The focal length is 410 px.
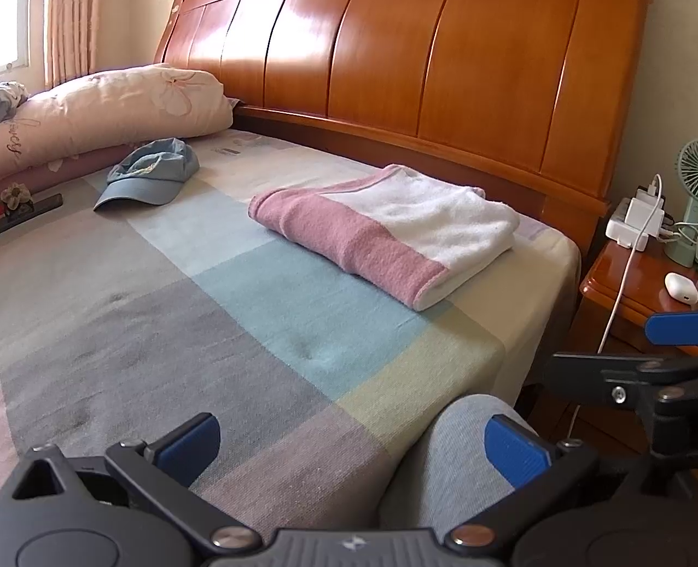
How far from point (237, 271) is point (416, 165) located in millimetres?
456

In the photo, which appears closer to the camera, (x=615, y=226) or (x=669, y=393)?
(x=669, y=393)

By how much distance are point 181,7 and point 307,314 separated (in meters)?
1.67

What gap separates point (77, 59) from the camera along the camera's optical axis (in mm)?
1674

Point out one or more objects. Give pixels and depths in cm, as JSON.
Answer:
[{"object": "wooden nightstand", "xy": [637, 291], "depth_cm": 40.8}]

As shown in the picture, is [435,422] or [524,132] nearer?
[435,422]

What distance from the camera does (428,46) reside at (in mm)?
676

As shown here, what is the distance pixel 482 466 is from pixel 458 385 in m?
0.09

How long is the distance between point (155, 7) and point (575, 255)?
2.25 meters

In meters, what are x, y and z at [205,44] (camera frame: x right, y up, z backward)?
(-0.496, 0.846, -1.189)

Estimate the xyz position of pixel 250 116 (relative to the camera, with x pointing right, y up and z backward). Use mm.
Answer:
(-272, 468, -1054)

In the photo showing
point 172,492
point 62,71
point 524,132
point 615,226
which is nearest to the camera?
point 172,492

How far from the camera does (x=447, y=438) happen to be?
27.2cm

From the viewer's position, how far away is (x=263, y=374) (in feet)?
1.04

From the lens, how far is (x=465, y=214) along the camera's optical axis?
48.0 cm

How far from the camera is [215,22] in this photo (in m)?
1.15

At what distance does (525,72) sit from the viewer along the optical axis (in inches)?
22.25

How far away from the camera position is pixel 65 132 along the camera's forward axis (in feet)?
2.27
